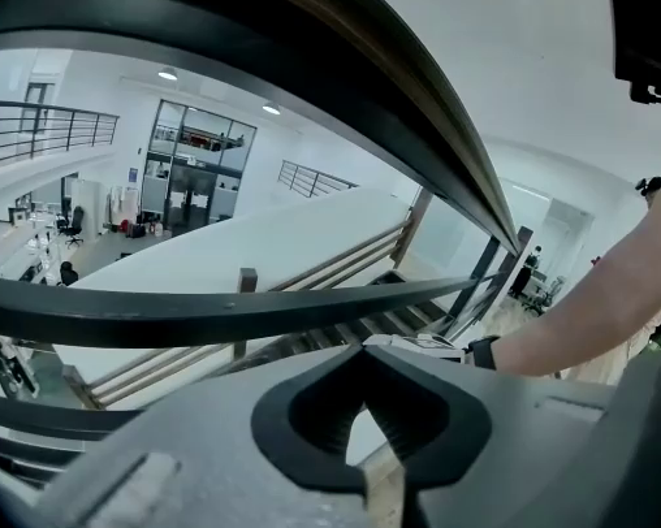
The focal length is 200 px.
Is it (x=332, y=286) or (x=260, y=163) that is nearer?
(x=332, y=286)

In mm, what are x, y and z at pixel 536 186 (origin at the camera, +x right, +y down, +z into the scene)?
(3440, -1275, 2083)

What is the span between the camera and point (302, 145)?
6057 mm

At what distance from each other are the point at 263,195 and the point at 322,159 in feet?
10.95

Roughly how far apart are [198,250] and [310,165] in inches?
189.77

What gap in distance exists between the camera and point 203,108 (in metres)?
4.84

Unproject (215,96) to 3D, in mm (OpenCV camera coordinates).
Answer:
(-3016, -4009, 3628)

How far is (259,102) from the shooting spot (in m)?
5.04

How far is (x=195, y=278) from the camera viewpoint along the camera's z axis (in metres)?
1.62

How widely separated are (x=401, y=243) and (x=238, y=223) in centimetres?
205.9

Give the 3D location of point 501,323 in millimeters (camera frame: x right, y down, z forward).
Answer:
(2565, 972, 2291)

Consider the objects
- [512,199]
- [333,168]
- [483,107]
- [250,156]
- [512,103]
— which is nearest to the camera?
[512,103]

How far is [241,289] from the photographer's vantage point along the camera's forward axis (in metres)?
1.76

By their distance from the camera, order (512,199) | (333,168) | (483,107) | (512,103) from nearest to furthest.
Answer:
(512,103) → (483,107) → (512,199) → (333,168)

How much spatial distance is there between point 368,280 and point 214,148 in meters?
6.96

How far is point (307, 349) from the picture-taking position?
227.6cm

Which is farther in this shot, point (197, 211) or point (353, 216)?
point (197, 211)

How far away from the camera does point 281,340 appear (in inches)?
91.51

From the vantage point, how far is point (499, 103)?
1.34 m

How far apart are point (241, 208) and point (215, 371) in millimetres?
6444

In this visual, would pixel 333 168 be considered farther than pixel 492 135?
Yes

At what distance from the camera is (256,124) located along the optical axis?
19.253 feet

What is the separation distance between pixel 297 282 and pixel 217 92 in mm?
5223
